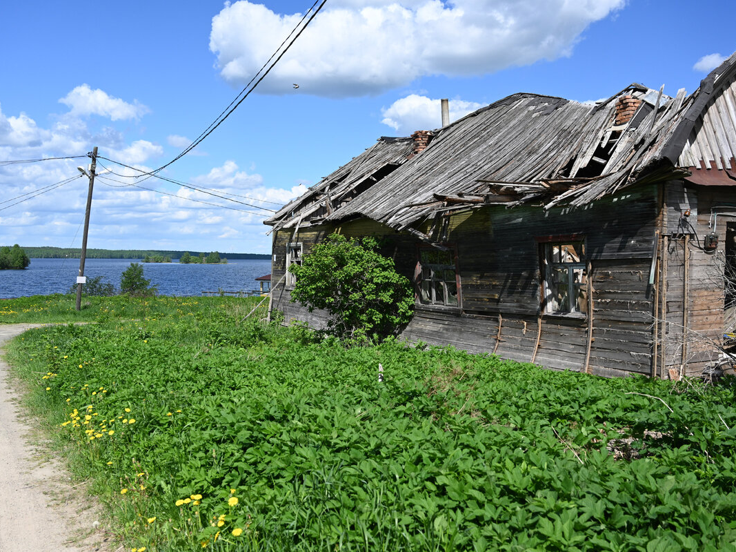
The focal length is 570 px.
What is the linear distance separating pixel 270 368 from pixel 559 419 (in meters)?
4.25

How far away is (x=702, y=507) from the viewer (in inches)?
130

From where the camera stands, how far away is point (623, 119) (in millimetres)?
11875

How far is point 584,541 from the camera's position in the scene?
3147 mm

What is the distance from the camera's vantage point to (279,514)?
4.03m

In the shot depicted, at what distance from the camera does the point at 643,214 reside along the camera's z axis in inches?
375

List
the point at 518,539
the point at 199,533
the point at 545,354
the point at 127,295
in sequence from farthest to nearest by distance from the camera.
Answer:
1. the point at 127,295
2. the point at 545,354
3. the point at 199,533
4. the point at 518,539

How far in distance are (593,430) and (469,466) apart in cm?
160

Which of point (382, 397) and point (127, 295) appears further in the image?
point (127, 295)

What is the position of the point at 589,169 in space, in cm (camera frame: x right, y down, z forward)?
(442, -213, 1157)

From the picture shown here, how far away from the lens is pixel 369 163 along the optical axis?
72.2 ft

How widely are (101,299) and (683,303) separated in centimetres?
2808

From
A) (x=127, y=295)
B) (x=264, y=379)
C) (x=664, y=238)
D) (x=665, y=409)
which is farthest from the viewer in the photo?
(x=127, y=295)

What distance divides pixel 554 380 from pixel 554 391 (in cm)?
154

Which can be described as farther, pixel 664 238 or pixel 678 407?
pixel 664 238

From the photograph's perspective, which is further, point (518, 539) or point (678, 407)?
point (678, 407)

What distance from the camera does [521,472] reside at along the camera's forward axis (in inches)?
150

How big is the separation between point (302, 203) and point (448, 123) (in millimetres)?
6246

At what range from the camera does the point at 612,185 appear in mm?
9256

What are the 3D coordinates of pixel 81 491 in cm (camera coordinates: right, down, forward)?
(-293, 220, 579)

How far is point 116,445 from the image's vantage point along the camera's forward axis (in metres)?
6.32

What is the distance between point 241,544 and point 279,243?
1893 centimetres

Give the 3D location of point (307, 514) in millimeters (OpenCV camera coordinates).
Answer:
(-410, 1626, 3905)
